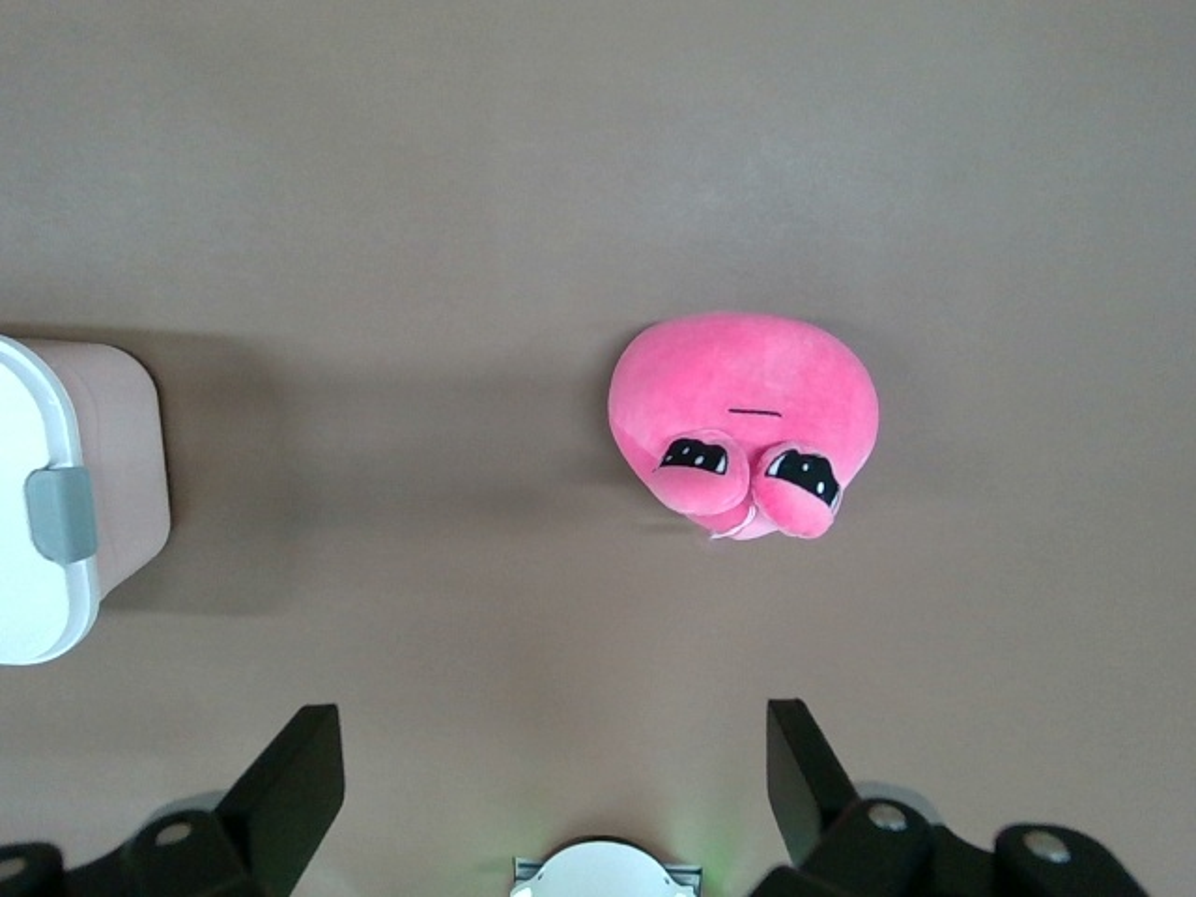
Prompt: Width of the toy located at (746, 400) greater than 400mm? True or false?
Response: false

